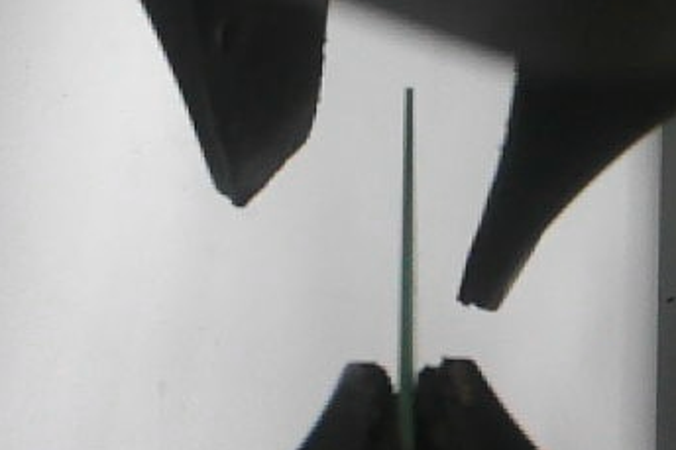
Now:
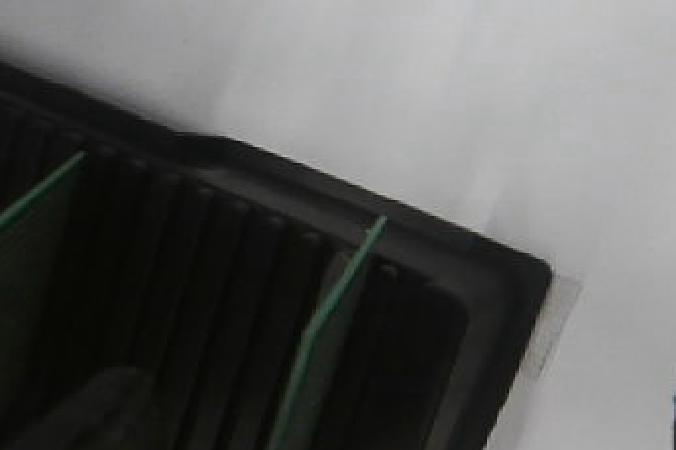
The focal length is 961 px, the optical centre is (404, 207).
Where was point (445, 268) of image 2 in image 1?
out of view
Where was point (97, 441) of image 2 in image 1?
on the gripper
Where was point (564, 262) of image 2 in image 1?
out of view
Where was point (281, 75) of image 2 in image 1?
out of view
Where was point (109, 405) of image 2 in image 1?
on the gripper
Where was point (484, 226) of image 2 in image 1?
out of view
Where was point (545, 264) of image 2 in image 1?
out of view
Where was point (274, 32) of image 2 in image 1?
out of view
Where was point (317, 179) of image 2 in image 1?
out of view
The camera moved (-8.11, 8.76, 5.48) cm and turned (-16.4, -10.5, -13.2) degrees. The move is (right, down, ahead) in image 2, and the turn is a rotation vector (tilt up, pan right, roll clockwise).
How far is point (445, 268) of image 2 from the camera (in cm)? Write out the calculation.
In image 1: out of view, so can't triangulate
Depth by eye ~ 20.8 cm
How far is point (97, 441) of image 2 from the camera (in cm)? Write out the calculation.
In image 1: it moves with the camera, so can't triangulate
Depth by eye ~ 9.6 cm
